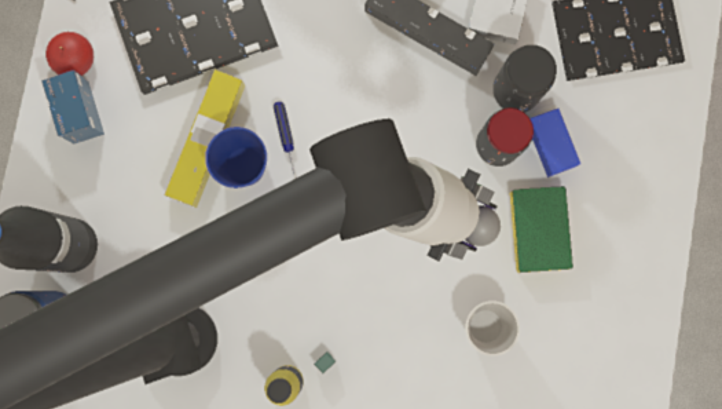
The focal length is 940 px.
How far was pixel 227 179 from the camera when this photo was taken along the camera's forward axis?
1281 mm

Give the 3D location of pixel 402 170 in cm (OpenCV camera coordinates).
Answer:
(3.2, -2.7, 73.5)

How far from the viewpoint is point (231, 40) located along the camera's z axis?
1.311 m

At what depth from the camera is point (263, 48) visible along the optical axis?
51.80 inches

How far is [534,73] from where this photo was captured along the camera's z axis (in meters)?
1.192

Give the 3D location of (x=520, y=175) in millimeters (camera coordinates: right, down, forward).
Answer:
(224, -41, 1312)

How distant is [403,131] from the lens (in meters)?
1.319

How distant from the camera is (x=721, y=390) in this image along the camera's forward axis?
2190 millimetres

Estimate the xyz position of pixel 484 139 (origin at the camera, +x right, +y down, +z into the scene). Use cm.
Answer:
(16.2, -8.4, 121.9)

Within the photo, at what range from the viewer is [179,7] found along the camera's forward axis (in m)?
1.316

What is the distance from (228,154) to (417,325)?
0.352m

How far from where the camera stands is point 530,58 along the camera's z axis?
119.3 cm

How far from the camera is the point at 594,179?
4.300 ft
